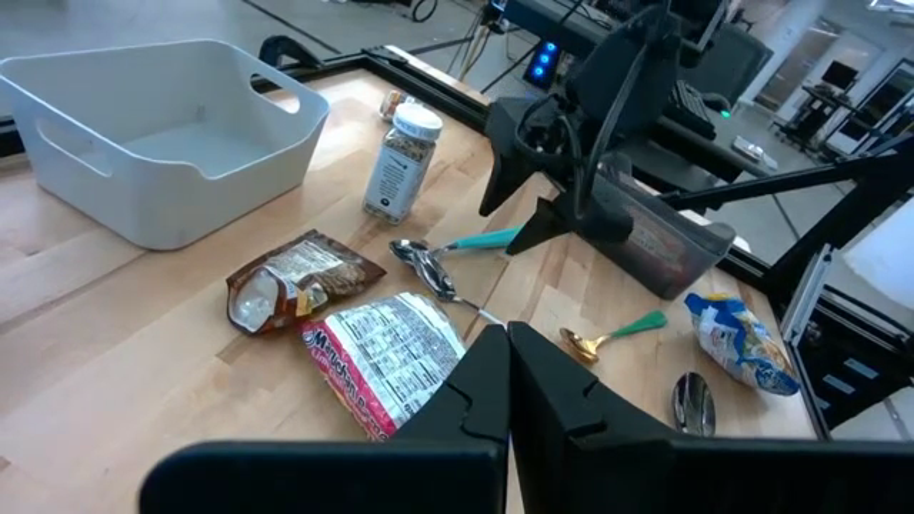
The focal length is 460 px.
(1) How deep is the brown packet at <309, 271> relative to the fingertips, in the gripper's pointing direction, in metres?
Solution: Looking down the gripper's axis, the fingertips are behind the brown packet at <309, 271> by 0.230 metres.
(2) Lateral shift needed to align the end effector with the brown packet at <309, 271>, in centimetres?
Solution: I need to move sideways to line up with the brown packet at <309, 271>, and the move is 12.6 centimetres left.
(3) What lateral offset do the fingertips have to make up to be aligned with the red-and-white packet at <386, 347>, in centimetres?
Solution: The lateral offset of the red-and-white packet at <386, 347> from the gripper fingertips is 5.6 centimetres left.
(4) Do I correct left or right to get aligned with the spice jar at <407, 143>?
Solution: To center on the spice jar at <407, 143>, the arm must translate left.
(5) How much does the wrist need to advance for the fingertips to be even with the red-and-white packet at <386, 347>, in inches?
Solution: Moving straight along its axis, the tool tip reaches the level of the red-and-white packet at <386, 347> after 5.8 inches.
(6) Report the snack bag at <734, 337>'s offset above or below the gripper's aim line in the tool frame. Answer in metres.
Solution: In the gripper's own frame, the vertical correction needed to align with the snack bag at <734, 337> is 0.164 metres down.
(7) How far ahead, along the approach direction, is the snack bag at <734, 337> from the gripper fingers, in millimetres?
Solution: Moving straight along its axis, the tool tip reaches the level of the snack bag at <734, 337> after 293 millimetres.
